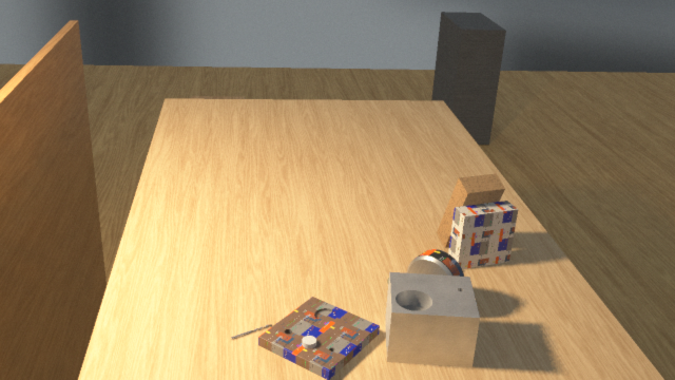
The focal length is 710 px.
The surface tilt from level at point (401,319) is 90 degrees.
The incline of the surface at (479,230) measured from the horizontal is 90 degrees.
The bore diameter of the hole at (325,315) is 33mm.
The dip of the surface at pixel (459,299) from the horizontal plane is 0 degrees.
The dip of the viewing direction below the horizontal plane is 25 degrees.
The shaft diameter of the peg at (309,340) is 19mm.
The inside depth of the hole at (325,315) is 4mm.
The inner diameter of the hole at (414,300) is 49mm.
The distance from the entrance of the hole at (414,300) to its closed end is 25mm.
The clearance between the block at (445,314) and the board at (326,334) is 10mm.
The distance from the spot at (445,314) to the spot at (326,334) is 168mm.
